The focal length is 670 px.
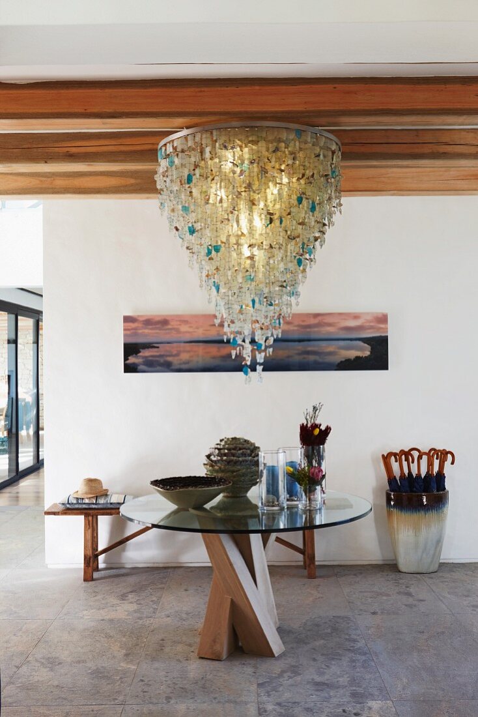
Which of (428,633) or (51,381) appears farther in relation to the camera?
(51,381)

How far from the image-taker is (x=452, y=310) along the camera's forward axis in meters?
4.83

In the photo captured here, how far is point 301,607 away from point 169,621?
0.78 meters

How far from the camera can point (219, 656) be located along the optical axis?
3227 millimetres

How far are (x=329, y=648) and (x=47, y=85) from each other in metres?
3.03

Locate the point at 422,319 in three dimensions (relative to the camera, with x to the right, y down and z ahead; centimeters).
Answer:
(133, -29, 482)

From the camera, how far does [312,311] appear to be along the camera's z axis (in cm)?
480

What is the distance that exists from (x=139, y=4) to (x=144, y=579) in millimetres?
3449

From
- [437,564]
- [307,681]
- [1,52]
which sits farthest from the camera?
[437,564]

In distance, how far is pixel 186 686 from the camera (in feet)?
9.77

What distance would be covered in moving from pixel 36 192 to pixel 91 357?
3.90ft

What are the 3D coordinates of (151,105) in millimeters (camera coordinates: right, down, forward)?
(-397, -1144, 3020)

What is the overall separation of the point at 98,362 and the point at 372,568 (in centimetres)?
243

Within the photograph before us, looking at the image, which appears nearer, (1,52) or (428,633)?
(1,52)

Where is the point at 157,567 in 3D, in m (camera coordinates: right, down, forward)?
(-0.58, 1.48, 4.73)

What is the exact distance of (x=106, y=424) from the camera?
478 centimetres

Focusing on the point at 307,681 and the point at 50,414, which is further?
the point at 50,414

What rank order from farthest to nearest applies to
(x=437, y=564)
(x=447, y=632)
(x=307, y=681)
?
1. (x=437, y=564)
2. (x=447, y=632)
3. (x=307, y=681)

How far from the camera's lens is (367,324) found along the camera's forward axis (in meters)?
4.78

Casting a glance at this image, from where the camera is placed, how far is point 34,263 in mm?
7047

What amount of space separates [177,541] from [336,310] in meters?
2.01

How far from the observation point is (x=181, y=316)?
4762 mm

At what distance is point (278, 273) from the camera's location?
317cm
